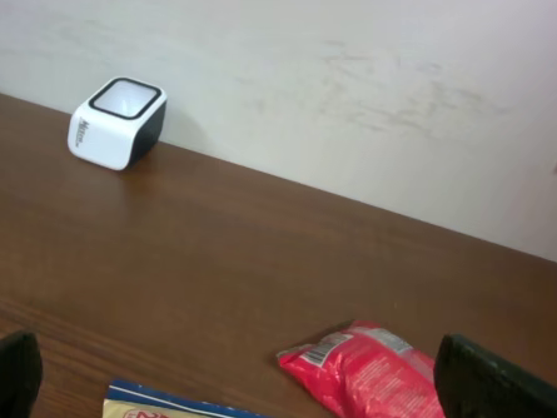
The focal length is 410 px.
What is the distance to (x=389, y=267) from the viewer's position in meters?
0.501

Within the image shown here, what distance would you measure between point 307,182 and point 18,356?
57.2 cm

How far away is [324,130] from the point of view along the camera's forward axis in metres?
0.599

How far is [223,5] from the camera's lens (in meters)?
0.537

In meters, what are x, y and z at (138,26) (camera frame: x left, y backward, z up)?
(0.201, -0.559, 0.261)

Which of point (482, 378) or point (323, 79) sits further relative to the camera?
point (323, 79)

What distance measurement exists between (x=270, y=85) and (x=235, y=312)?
0.347 meters

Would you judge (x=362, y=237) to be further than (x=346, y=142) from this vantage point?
No

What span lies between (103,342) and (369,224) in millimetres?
398

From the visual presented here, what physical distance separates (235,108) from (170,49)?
12.5 centimetres

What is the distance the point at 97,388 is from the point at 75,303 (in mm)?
81

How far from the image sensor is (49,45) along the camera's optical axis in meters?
0.584

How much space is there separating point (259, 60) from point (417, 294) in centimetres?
36.4

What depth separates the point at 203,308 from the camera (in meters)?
0.348

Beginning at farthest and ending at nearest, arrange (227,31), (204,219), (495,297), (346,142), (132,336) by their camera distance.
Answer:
1. (346,142)
2. (227,31)
3. (495,297)
4. (204,219)
5. (132,336)

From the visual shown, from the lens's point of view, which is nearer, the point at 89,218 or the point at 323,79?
the point at 89,218

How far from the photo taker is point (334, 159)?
0.618 m

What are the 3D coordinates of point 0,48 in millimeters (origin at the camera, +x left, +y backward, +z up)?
(439, -593, 255)

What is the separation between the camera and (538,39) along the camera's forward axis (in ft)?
1.704

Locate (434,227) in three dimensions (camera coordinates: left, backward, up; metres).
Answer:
(-0.234, -0.639, -0.027)

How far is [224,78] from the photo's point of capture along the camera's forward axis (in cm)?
58.0

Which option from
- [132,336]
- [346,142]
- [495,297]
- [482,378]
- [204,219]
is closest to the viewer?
[482,378]

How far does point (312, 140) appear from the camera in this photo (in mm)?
608
